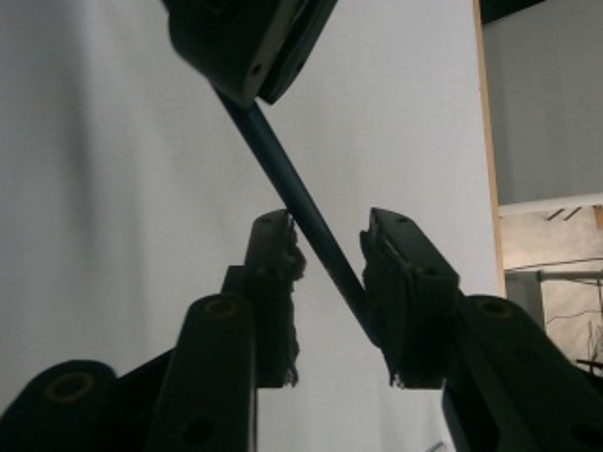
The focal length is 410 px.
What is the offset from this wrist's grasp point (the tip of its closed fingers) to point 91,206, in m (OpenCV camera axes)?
(-0.075, -0.013, 0.020)

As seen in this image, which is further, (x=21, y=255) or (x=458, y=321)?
(x=21, y=255)

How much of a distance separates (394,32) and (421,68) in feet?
0.140

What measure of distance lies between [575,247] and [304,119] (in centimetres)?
485.4

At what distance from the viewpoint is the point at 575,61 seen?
1.518 meters

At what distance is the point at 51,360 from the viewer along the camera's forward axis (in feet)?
0.392

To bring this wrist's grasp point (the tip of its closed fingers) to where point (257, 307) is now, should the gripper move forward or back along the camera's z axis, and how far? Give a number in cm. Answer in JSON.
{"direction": "back", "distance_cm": 3.8}

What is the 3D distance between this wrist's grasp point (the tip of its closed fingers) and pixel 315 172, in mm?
113

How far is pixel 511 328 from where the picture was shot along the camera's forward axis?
6.6 centimetres

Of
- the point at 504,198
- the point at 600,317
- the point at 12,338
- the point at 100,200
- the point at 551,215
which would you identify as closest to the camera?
the point at 12,338

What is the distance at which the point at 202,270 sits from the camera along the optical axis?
0.531ft

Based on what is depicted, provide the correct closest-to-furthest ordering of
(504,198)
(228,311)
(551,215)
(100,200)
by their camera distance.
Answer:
(228,311) < (100,200) < (504,198) < (551,215)

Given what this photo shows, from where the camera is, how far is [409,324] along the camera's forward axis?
0.074 m

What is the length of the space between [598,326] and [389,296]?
12.181ft

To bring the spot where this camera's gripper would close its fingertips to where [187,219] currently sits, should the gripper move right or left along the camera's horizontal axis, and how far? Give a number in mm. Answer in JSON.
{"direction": "left", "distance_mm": 50}

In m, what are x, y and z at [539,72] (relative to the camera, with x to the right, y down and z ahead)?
(0.918, -0.592, 1.590)

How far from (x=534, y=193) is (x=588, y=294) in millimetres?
1942

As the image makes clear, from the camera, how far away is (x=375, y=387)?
244 millimetres

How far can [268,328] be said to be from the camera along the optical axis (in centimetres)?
7.5

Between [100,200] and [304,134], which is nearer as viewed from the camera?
[100,200]

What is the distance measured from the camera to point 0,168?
11.4cm

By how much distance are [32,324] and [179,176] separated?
7.1cm

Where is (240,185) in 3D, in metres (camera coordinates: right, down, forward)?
(-0.027, -0.018, 0.180)

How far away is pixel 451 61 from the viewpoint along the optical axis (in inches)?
15.14

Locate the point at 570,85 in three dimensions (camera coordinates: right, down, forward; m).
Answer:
(0.992, -0.519, 1.527)

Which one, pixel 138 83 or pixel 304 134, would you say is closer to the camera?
pixel 138 83
